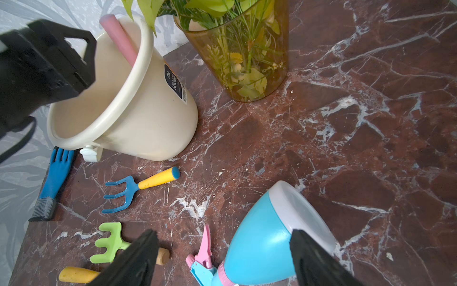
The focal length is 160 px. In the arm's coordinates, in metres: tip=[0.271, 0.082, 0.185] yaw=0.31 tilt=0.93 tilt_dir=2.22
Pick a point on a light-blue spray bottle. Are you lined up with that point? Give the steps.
Light-blue spray bottle: pixel (257, 242)
Where the gripper would land if it went straight down: (261, 226)
Error right in the picture: about -0.007 m
Error up in the picture: about -0.015 m
Picture right, in the arm's axes = (cos(yaw), sin(yaw)) = (cos(0.31), sin(0.31)) = (0.952, 0.305)
Picture up, in the arm's axes = (-sin(yaw), cos(yaw)) = (-0.305, 0.952)
Move = error right * picture right + error up * picture up = -0.007 * (0.952, 0.305) + (-0.015) * (-0.305, 0.952) = (-0.002, -0.016) m
Target = tip + move = (0.271, 0.082) + (-0.002, -0.016) = (0.269, 0.066) m
Distance to move = sqrt((-0.002)^2 + (-0.016)^2) = 0.016 m
Lined up (within 0.02 m)? 0.016 < 0.02, so yes
